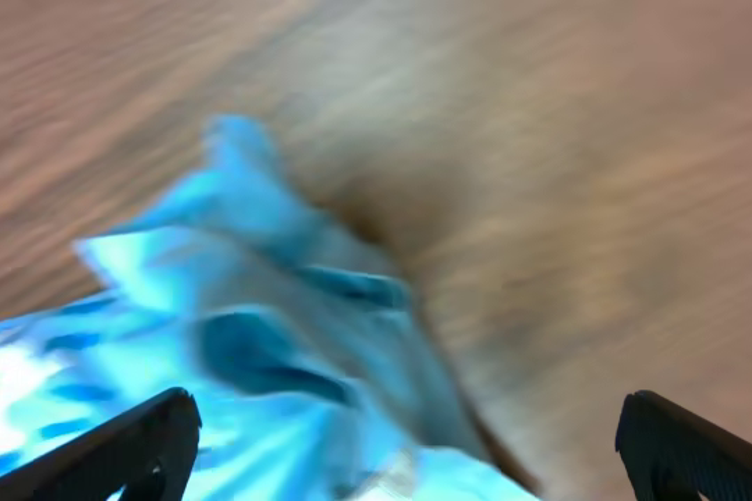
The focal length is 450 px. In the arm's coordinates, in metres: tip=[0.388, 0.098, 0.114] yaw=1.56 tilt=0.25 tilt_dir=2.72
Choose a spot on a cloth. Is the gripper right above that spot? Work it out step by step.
Cloth: at (336, 418)
Going straight down, the gripper lands at: (383, 275)
Error right in the picture ≈ -0.020 m
Error up in the picture ≈ -0.039 m
Picture right, in the arm's axes = (cos(yaw), sin(yaw)) = (cos(1.56), sin(1.56)) = (0.011, 1.000)
Picture up, in the arm's axes = (-sin(yaw), cos(yaw)) = (-1.000, 0.011)
Move = error right × picture right + error up × picture up = -0.020 × (0.011, 1.000) + (-0.039) × (-1.000, 0.011) = (0.039, -0.020) m
New position = tip + move = (0.388, 0.098) + (0.039, -0.020) = (0.427, 0.078) m
Length of the move = √(0.039² + (-0.020)²) = 0.044 m
Lined up (within 0.02 m)? 0.044 ≥ 0.02, so no
